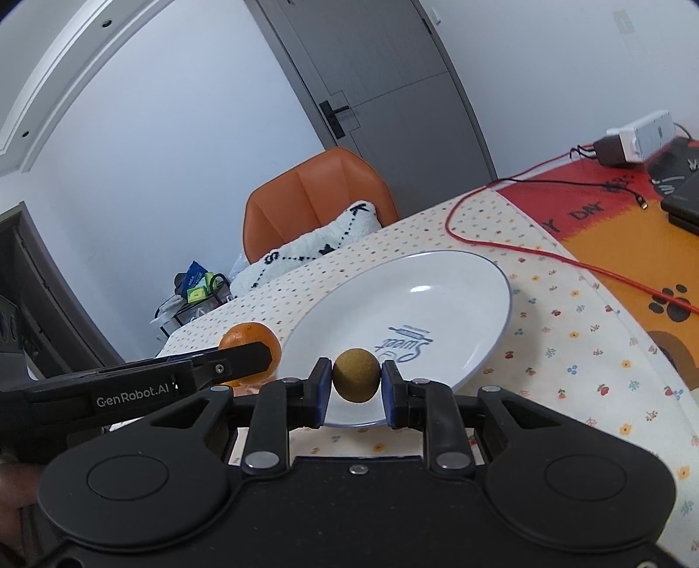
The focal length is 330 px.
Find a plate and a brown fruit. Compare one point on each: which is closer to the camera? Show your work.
Plate: at (433, 312), depth ~ 29.9 cm
Brown fruit: at (355, 369), depth ~ 13.0 cm
Comparison: 13.0 < 29.9
Closer: brown fruit
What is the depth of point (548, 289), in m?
0.255
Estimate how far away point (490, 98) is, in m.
1.317
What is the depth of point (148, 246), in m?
2.042
